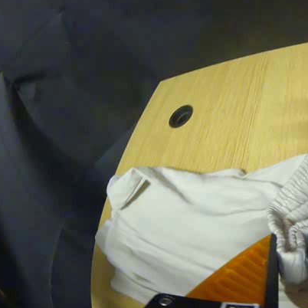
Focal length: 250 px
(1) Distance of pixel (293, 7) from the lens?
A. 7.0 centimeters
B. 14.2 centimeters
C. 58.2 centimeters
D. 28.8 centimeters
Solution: D. 28.8 centimeters
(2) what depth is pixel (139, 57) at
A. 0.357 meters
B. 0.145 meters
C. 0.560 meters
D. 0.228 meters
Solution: C. 0.560 meters
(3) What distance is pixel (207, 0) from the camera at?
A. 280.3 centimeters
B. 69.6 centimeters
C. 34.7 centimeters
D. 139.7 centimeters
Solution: C. 34.7 centimeters
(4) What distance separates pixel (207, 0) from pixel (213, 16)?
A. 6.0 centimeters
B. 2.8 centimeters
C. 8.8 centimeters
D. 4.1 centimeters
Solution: D. 4.1 centimeters
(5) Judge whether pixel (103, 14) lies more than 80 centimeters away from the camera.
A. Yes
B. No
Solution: B. No
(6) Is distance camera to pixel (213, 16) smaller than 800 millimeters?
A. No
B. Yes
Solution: B. Yes
